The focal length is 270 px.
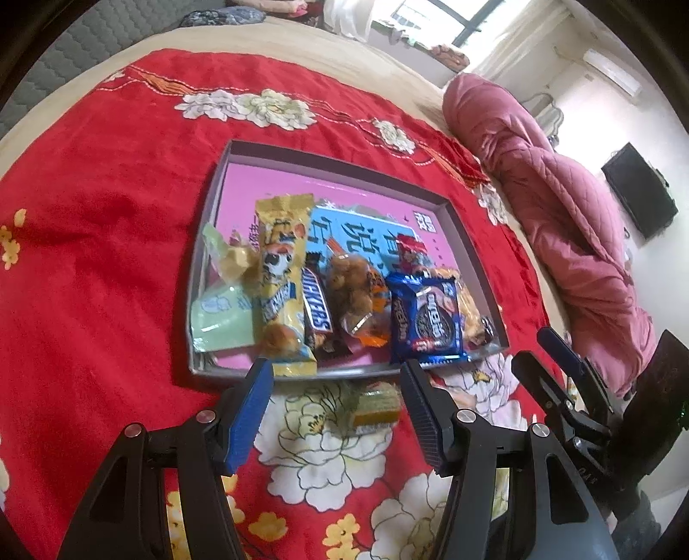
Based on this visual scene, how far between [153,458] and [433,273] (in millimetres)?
249

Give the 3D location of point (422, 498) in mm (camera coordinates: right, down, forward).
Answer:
(67, 164, 161)

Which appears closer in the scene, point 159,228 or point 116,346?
point 116,346

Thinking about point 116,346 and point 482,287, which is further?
point 482,287

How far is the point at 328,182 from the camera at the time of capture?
0.284m

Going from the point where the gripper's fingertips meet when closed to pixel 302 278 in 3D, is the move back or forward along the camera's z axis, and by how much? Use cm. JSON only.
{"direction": "forward", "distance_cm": 4.3}

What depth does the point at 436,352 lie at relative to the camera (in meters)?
0.191

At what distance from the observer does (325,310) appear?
18.6 cm

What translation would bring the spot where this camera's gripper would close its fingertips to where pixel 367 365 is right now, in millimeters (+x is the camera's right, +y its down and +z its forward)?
(22, 19, 68)

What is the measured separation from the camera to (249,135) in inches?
10.64

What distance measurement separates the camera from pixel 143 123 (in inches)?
7.97

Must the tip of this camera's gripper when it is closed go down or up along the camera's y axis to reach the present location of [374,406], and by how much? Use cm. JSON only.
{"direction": "down", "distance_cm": 3.9}

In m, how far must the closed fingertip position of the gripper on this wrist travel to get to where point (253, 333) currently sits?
0.059

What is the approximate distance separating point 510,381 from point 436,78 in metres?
3.128

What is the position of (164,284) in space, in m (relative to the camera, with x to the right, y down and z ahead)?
(-0.123, -0.007, 0.159)

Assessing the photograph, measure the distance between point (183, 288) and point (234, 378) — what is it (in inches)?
3.17

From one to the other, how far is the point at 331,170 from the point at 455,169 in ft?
1.123

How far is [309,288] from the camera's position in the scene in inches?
7.36

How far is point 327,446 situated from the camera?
0.162 meters

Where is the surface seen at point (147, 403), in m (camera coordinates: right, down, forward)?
(-0.112, 0.063, 0.117)

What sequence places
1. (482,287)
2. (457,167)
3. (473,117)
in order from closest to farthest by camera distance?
(482,287), (457,167), (473,117)

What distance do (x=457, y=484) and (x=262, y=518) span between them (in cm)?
13.3

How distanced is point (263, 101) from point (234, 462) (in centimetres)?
43.2

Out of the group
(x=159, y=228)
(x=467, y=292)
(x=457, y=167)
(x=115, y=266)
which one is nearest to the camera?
(x=115, y=266)

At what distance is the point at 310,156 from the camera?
0.841 ft

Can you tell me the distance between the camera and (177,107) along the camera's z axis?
23.8 cm
